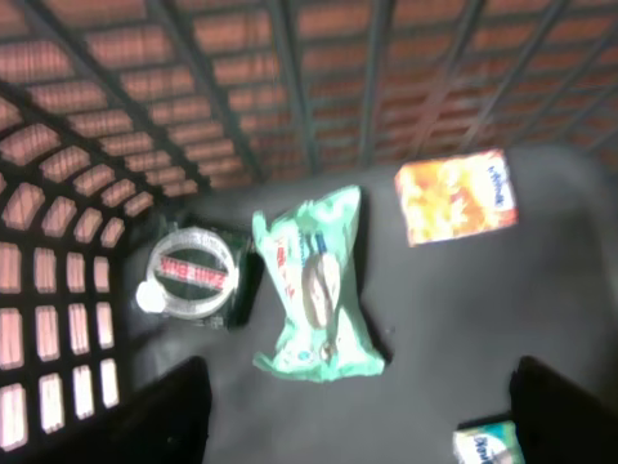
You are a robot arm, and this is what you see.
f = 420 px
Input: Would pulling the pale green wipes pack toward the red packet at (455,193) mean dragging it to the left in the image?
Output: no
Input: Sliding a ruler held flat across the picture from its bottom edge upward, which of the pale green wipes pack or the red packet at (455,193) does the ruler reach first?
Output: the pale green wipes pack
Input: If x were measured rightward from the left edge, which of the red packet at (455,193) and the image centre would have the higher x, the centre or the object?
Output: the object
Input: If I'm facing the camera, should I look to my left or right of the pale green wipes pack to find the dark Zam-Buk packet at (197,288)?
Output: right
